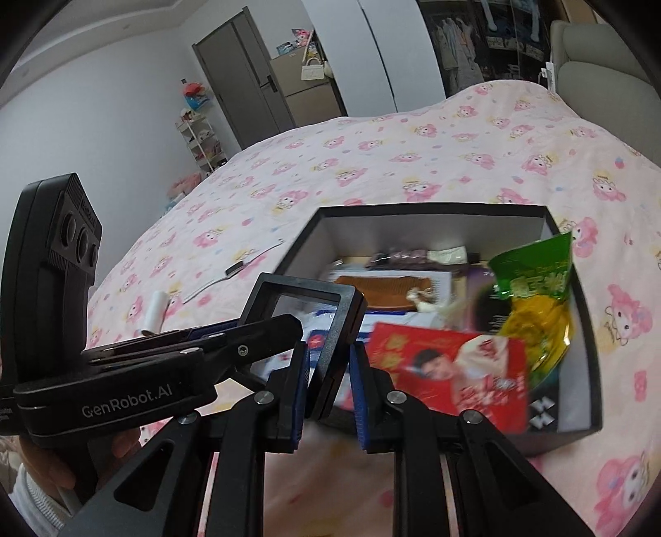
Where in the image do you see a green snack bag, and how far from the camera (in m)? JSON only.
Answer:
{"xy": [533, 284], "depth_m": 0.186}

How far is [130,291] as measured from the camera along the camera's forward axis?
583 millimetres

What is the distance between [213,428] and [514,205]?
0.319 meters

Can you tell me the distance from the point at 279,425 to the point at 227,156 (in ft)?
10.302

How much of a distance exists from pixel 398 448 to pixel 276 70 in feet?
7.993

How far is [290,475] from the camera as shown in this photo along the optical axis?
197 millimetres

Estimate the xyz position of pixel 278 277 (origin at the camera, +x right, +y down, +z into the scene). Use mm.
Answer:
(-29, -3, 151)

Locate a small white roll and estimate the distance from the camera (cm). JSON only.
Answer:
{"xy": [154, 311], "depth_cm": 43.5}

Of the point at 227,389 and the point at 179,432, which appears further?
the point at 227,389

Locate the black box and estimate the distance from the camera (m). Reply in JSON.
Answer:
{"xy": [429, 212], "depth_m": 0.273}

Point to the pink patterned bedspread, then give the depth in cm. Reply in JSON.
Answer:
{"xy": [413, 165], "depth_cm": 54.9}

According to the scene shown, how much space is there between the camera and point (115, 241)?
166.4 cm

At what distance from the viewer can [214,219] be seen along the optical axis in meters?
0.697

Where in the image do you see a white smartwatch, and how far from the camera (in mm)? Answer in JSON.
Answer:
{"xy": [235, 271], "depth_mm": 477}

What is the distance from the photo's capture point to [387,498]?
0.156m

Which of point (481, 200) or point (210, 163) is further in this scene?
point (210, 163)

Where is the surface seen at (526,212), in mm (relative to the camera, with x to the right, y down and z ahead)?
(227, -79, 214)

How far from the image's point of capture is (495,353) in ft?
0.540

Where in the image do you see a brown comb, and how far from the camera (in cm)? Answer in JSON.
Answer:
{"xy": [383, 291], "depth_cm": 27.6}

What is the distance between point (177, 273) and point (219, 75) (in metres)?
2.900

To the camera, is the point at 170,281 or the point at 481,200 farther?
the point at 170,281

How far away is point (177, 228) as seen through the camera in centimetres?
77.7

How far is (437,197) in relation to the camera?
16.74 inches
